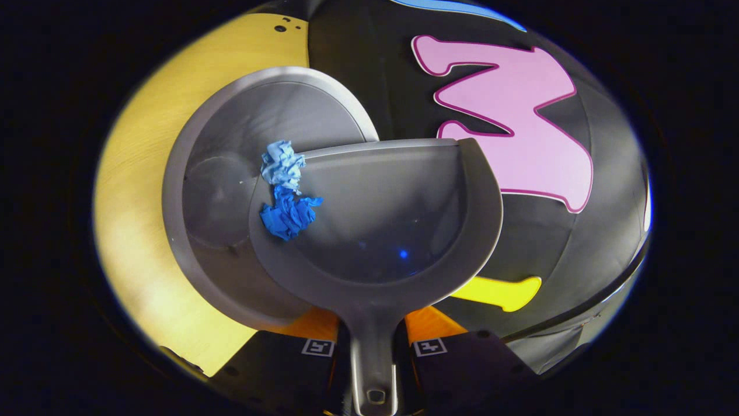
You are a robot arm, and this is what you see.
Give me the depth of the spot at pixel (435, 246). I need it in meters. 0.152 m
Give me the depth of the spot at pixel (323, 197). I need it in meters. 0.170 m
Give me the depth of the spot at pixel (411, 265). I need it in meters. 0.150 m
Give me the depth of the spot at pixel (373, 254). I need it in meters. 0.159 m
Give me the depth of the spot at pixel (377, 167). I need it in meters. 0.167 m
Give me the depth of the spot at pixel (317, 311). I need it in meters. 0.104 m
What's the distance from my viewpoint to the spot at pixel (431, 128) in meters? 0.289 m
